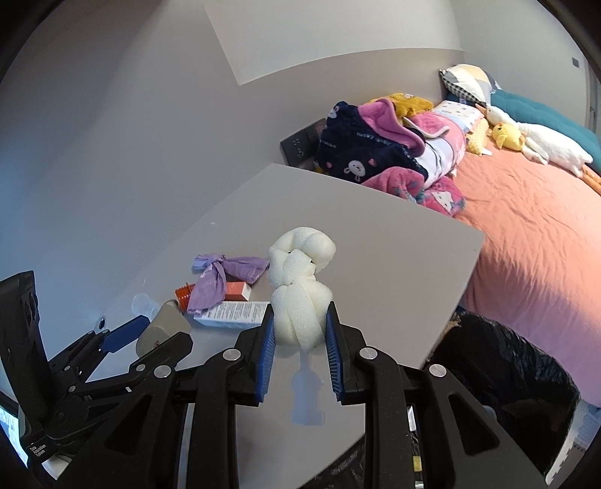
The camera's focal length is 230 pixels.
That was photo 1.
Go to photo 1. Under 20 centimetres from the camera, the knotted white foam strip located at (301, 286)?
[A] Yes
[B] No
A
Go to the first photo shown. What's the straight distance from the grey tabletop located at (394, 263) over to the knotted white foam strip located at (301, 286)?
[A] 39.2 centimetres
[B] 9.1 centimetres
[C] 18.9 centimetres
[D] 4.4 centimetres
C
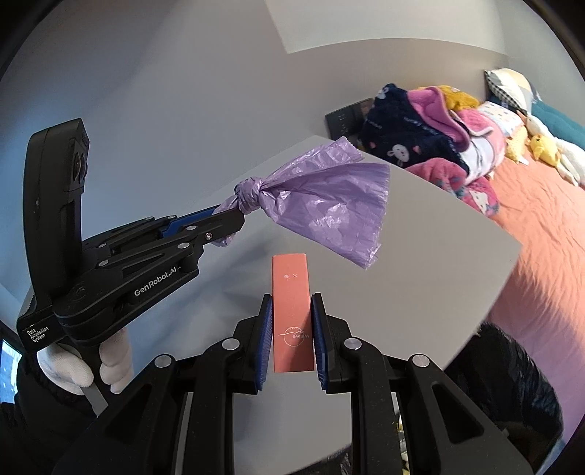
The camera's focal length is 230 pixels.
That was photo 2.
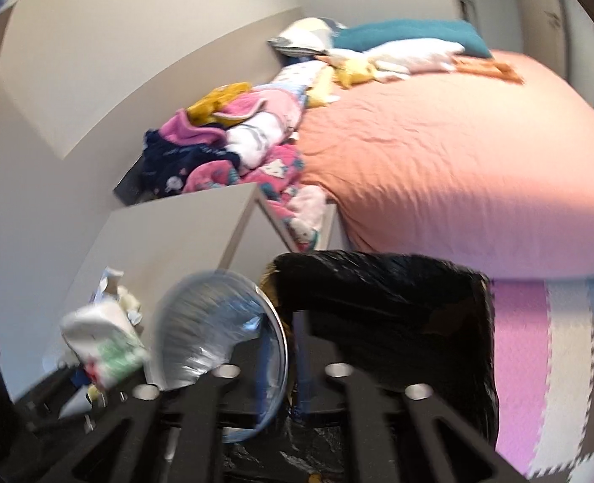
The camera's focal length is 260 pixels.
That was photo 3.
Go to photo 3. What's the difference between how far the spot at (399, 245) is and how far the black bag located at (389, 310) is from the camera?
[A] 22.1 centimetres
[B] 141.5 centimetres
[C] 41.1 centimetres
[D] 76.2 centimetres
C
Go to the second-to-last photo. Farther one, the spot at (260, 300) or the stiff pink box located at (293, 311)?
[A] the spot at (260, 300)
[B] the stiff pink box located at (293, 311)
A
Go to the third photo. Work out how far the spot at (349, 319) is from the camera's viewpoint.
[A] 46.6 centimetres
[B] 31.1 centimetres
A
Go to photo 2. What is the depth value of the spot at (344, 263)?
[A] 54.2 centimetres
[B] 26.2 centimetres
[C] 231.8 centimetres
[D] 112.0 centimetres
B
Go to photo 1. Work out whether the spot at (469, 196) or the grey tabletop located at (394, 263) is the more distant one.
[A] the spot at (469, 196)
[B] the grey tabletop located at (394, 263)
A
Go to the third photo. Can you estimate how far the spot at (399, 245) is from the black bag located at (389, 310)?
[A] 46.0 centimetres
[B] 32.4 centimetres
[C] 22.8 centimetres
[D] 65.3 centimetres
A
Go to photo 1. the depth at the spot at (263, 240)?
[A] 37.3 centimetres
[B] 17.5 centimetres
A
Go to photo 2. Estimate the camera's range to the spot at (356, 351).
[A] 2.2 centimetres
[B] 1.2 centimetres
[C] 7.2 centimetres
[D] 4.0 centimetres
C
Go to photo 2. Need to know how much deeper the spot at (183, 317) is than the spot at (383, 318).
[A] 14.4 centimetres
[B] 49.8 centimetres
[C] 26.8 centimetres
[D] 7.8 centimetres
D
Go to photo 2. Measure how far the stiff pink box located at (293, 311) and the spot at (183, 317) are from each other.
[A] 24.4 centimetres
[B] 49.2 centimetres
A
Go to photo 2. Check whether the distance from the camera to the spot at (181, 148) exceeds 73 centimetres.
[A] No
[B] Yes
A
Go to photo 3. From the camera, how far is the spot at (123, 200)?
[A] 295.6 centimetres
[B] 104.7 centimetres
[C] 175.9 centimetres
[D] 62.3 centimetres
D
